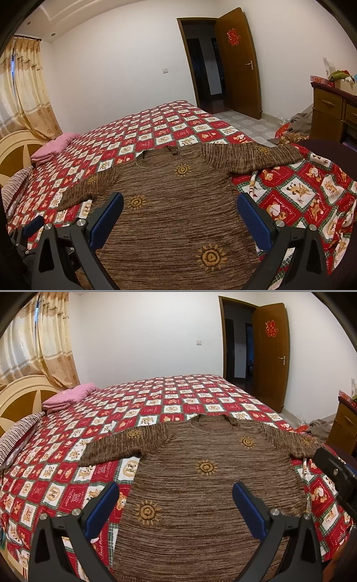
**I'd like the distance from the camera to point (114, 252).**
Roughly 0.21 metres.

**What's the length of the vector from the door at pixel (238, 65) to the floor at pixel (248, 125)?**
1.09 metres or so.

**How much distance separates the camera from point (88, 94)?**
Around 1.70 metres.

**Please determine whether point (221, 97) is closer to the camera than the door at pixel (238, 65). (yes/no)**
No.

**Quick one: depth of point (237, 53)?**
1.71 metres.

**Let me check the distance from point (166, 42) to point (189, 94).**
1.05 metres or so.

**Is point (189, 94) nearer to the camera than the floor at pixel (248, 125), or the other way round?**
Closer: the floor at pixel (248, 125)

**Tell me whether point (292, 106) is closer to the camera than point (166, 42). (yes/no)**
Yes.

